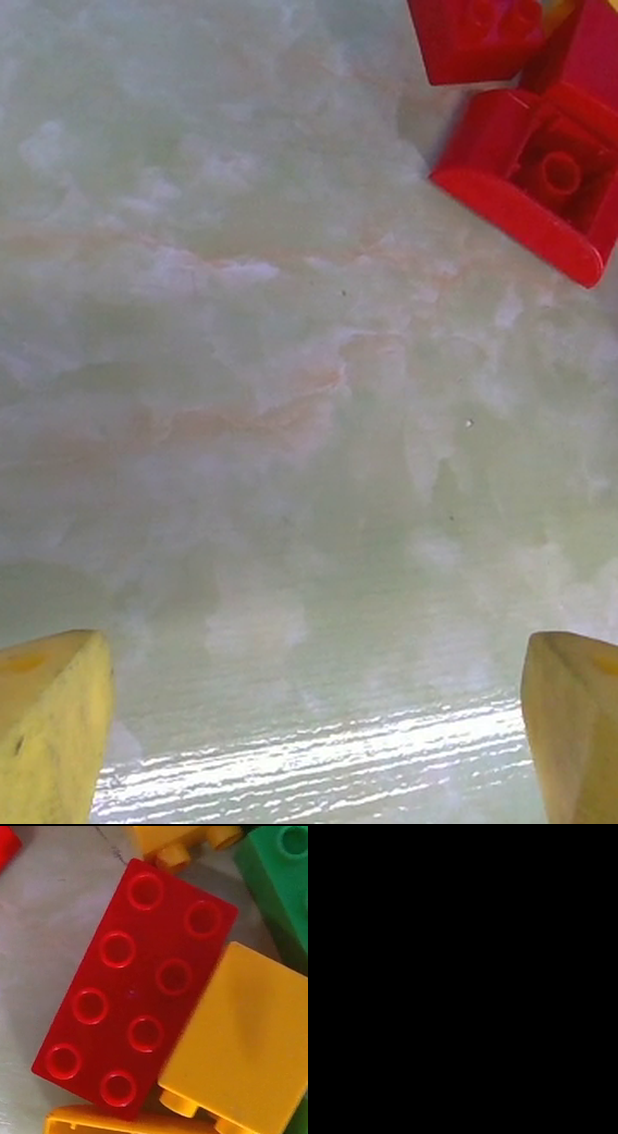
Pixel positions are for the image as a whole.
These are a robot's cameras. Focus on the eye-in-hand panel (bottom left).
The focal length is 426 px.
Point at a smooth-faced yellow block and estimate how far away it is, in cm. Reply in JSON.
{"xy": [254, 1043], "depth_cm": 10.0}
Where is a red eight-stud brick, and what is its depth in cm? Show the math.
Pixel: (134, 988)
Endpoints: (81, 1097), (188, 884)
Size in the image = √((188 - 81)² + (1097 - 884)²) = 238 px
Actual size ≈ 6.2 cm
Distance from the camera = focal length · actual size / size in the image = 426 · 6.2 / 238 = 11.1 cm
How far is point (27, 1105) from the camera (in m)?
0.14
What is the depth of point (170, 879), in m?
0.11
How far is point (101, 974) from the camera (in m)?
0.11
